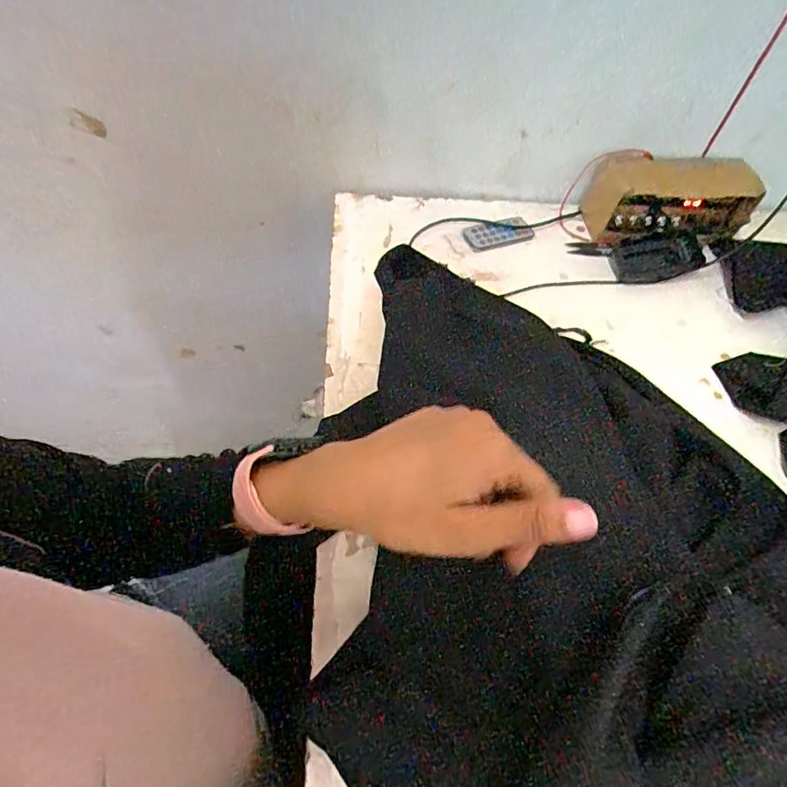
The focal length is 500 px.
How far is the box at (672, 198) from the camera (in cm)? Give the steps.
Edge pixels: (579, 203), (765, 188)
Physical size parallel to the image plane ~ 22.1 cm
Apparent size = sqrt((765 - 579)**2 + (203 - 188)**2) = 187 px
Distance = focal length * physical size / apparent size = 500 * 22.1 / 187 = 59.1 cm
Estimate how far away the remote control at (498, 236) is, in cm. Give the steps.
Edge pixels: (464, 240), (529, 227)
Physical size parallel to the image plane ~ 7.9 cm
Apparent size = sqrt((529 - 464)**2 + (240 - 227)**2) = 66 px
Distance = focal length * physical size / apparent size = 500 * 7.9 / 66 = 59.8 cm
